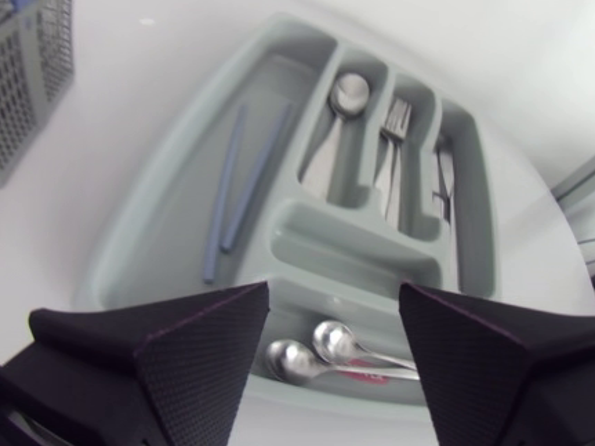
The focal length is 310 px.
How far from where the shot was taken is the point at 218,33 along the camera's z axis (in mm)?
344

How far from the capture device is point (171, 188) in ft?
0.700

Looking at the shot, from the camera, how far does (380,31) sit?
519mm

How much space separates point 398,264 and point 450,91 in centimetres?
43.8

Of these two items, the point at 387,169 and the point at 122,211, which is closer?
the point at 122,211

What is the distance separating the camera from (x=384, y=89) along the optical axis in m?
0.300

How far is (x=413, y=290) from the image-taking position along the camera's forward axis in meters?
0.101

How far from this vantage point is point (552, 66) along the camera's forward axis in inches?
17.48

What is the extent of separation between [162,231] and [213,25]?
1.001 feet

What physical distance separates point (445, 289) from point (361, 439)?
0.122 m

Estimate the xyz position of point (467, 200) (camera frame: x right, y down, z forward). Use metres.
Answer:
(0.176, -0.022, 0.292)

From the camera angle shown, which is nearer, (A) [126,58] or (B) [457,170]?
(A) [126,58]

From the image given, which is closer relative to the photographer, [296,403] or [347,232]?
[296,403]

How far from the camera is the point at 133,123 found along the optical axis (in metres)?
0.238

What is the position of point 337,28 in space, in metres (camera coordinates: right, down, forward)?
(0.060, -0.332, 0.460)

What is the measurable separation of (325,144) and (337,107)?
0.063m

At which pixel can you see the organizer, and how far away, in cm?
(171, 195), 21.5 cm

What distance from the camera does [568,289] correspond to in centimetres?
33.4

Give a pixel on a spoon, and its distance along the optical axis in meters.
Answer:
[349,93], 0.323 meters
